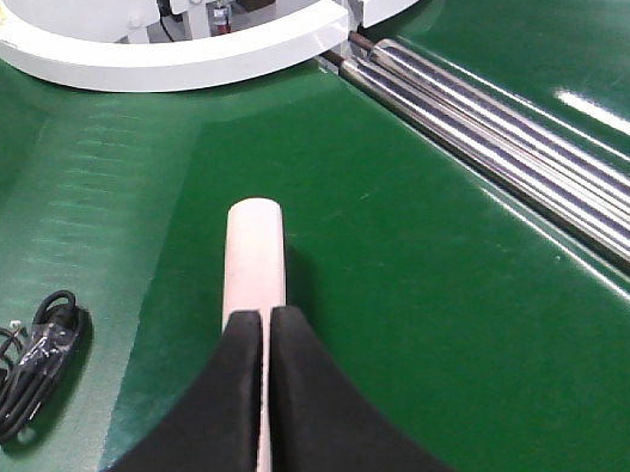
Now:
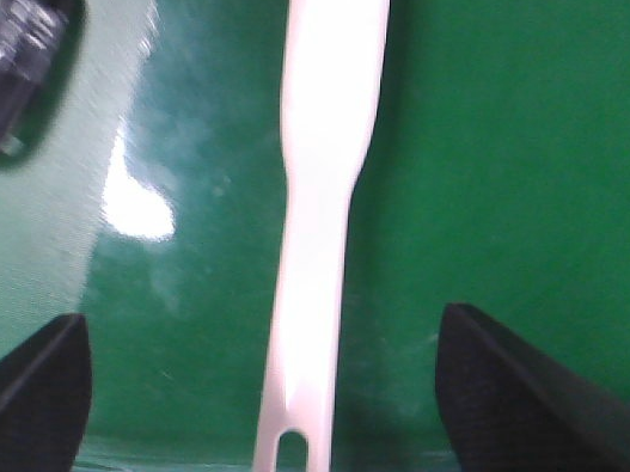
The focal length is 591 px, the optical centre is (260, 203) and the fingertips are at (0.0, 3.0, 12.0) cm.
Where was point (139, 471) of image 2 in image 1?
out of view
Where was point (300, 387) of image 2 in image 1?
out of view
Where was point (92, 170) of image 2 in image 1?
[88, 446]
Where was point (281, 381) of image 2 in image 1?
out of view
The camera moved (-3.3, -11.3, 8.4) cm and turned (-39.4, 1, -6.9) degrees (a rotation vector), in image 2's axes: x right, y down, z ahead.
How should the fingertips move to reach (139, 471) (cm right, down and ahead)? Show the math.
Match in image 1: out of view, so can't triangulate
Estimated depth ≈ 27.2 cm
Right of the camera = (x - centre x) · depth / focal length = (139 - 260) · 27.2 / 591 = -5.6 cm
Down from the camera = (y - centre y) · depth / focal length = (471 - 203) · 27.2 / 591 = 12.3 cm
From the fingertips = (right, down, depth) - fingertips = (-5.6, 12.3, 27.2) - (0.0, 3.0, 12.0) = (-5.6, 9.3, 15.2) cm
Is that point where the fingertips would close? no
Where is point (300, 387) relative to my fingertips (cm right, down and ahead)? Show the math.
Match in image 1: out of view, so can't triangulate
Estimated depth ≈ 20.6 cm
Right of the camera = (x - centre x) · depth / focal length = (300 - 260) · 20.6 / 591 = 1.4 cm
Down from the camera = (y - centre y) · depth / focal length = (387 - 203) · 20.6 / 591 = 6.4 cm
From the fingertips = (right, down, depth) - fingertips = (1.4, 6.4, 20.6) - (0.0, 3.0, 12.0) = (1.4, 3.4, 8.6) cm
Is that point where the fingertips would close? no
